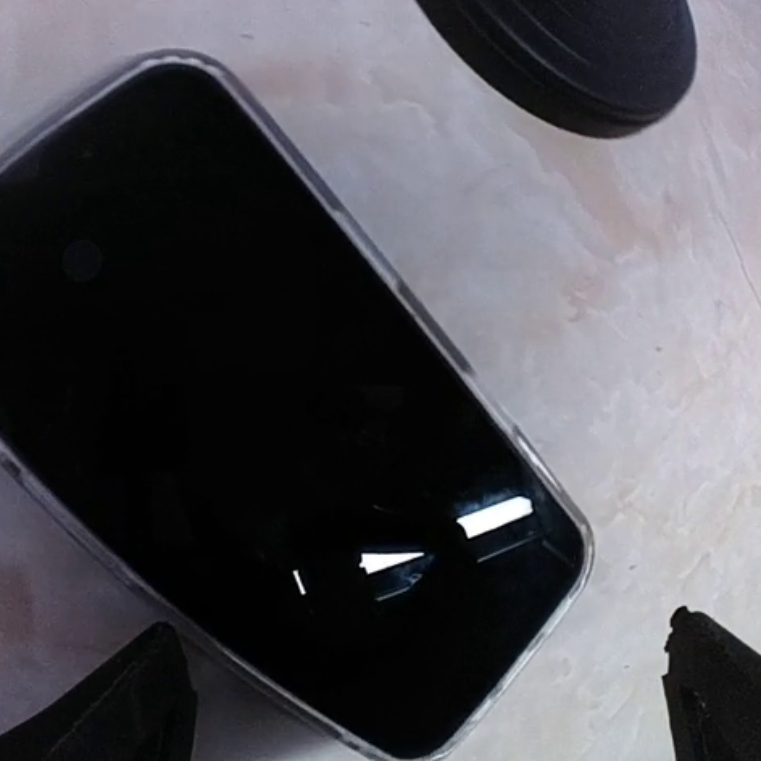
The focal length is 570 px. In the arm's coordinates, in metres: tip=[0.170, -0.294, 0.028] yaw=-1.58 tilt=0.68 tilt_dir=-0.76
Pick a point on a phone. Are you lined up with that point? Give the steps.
Phone: at (152, 310)
Spot straight below the gripper: (383, 622)
Offset right in the image: about -0.044 m
Offset up in the image: about 0.064 m
Image right, in the arm's axes = (cos(yaw), sin(yaw)) = (cos(-1.58), sin(-1.58)) = (-0.009, -1.000)
Image up, in the arm's axes = (-sin(yaw), cos(yaw)) = (1.000, -0.009)
Move = offset right * image right + offset up * image up = -0.044 * (-0.009, -1.000) + 0.064 * (1.000, -0.009) = (0.064, 0.043) m
New position = tip + move = (0.170, -0.294) + (0.064, 0.043) = (0.234, -0.251) m
Distance to move = sqrt(0.064^2 + 0.043^2) = 0.077 m
Lined up (within 0.02 m)? 0.077 >= 0.02, so no
